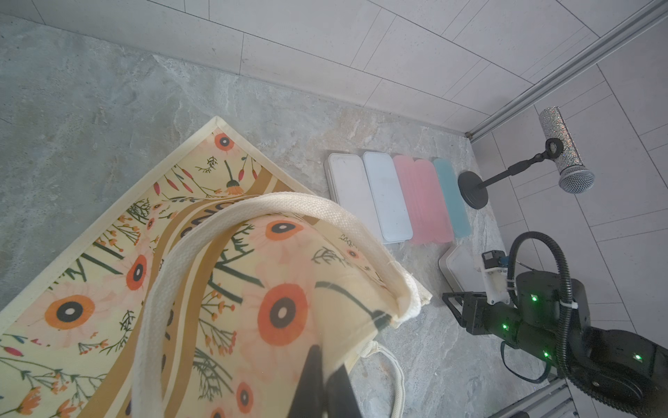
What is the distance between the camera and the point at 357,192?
50.2cm

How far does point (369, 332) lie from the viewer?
95mm

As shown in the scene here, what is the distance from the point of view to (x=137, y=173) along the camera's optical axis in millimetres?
354

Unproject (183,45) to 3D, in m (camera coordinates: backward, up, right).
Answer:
(-0.430, 0.302, -0.262)

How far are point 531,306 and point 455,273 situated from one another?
0.760 ft

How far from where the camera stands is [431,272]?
55.0cm

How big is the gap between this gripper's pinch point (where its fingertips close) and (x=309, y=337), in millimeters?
15

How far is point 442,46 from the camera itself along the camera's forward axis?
1.704 feet

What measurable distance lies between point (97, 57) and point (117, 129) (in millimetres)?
129

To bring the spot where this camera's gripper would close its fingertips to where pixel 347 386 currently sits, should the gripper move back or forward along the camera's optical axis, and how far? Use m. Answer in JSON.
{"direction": "back", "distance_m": 0.023}

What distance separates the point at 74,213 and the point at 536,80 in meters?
1.05

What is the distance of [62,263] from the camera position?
10.89 inches

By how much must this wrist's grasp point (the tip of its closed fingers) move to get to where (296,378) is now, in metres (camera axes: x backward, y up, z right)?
(-0.007, -0.015, -0.012)

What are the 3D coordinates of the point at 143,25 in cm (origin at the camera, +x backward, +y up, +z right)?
(-39.5, 30.8, -30.7)

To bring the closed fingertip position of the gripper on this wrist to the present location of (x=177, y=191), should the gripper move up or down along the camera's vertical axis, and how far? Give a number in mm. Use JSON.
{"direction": "up", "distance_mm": 90}

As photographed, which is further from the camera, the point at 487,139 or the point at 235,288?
the point at 487,139

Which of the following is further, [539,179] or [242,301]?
[539,179]

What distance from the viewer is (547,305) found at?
334mm

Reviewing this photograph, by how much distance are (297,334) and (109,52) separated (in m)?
0.55

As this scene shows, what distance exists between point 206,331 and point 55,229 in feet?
1.07

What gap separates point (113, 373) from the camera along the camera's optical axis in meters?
0.26

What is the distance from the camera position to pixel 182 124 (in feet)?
1.33

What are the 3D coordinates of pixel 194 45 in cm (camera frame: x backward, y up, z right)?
(-43.6, 30.5, -24.4)

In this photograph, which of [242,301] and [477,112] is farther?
[477,112]

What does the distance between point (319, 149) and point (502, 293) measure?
44.3 cm

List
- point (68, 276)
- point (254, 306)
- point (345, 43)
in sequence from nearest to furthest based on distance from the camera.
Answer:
1. point (254, 306)
2. point (68, 276)
3. point (345, 43)

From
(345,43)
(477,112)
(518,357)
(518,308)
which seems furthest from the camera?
(477,112)
